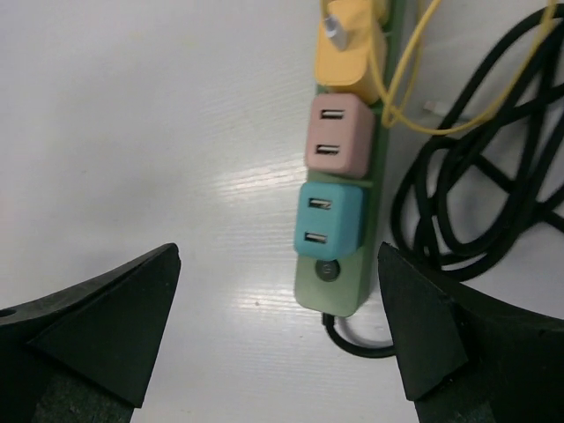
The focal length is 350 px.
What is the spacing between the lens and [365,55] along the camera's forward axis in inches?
6.40

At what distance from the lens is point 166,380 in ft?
1.088

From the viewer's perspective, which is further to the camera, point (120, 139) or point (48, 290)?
point (48, 290)

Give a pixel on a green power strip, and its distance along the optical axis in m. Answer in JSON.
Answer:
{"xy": [330, 291], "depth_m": 0.227}

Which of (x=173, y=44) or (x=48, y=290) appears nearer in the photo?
(x=173, y=44)

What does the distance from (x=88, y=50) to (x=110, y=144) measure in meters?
0.103

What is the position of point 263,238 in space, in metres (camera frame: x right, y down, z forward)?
(-0.021, 0.023, 0.279)

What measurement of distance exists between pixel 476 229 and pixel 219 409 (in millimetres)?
260

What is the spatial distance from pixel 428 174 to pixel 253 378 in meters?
0.214

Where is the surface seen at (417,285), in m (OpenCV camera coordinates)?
(0.038, 0.022, 0.101)

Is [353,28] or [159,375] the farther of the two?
[159,375]

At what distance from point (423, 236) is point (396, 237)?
0.092 feet

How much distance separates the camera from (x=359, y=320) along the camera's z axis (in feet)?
0.813

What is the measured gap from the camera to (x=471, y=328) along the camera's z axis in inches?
2.81

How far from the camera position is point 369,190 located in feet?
0.668

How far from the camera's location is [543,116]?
0.194 metres

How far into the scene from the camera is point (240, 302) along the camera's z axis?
0.291 m

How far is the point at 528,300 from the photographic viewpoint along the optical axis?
20.4cm
